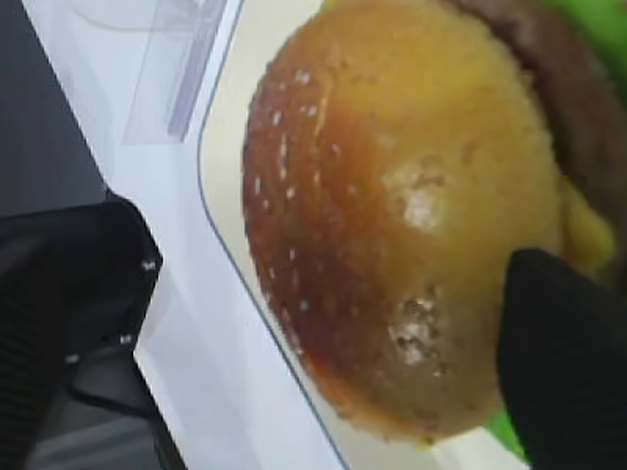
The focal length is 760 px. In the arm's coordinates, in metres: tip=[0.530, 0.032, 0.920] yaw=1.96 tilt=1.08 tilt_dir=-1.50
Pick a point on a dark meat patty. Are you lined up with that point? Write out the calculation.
Dark meat patty: at (577, 96)
Where the gripper would land if it went straight down: (388, 267)
Gap right in the image ≈ 0.009 m
Gap up in the image ≈ 0.029 m
Image right, in the arm's axes = (cos(yaw), sin(yaw)) = (cos(1.96), sin(1.96)) = (-0.379, 0.925)
Image up, in the arm's axes = (-sin(yaw), cos(yaw)) = (-0.925, -0.379)
Move = gap right × image right + gap up × image up = 0.009 × (-0.379, 0.925) + 0.029 × (-0.925, -0.379) = (-0.030, -0.003) m
New position = tip + move = (0.530, 0.032) + (-0.030, -0.003) = (0.500, 0.029) m
Distance to move = √((-0.030)² + (-0.003)²) = 0.030 m
Lined up (within 0.02 m)? 0.030 ≥ 0.02, so no
